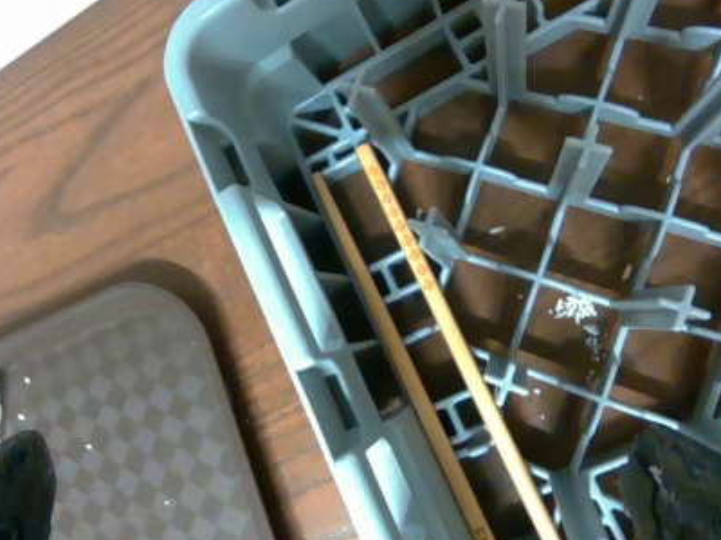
In the end effector's frame, the grey rack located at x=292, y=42's up/down displacement from the approach line is 0.055 meters up.
Relative to my fingers, the grey rack is on my left.
